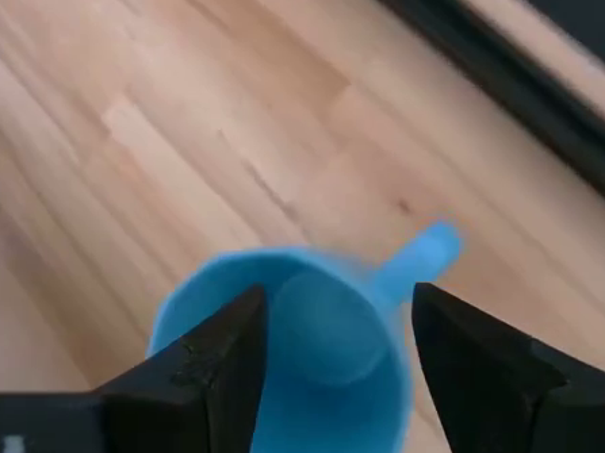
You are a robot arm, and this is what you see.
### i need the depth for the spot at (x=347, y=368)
Approximately 23.3 cm.

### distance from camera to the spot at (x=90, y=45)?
I'd estimate 28.5 cm.

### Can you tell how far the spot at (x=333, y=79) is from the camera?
Around 24.2 cm.

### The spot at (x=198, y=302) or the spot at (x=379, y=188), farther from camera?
It would be the spot at (x=379, y=188).

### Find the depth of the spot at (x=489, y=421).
7.2 cm from the camera.

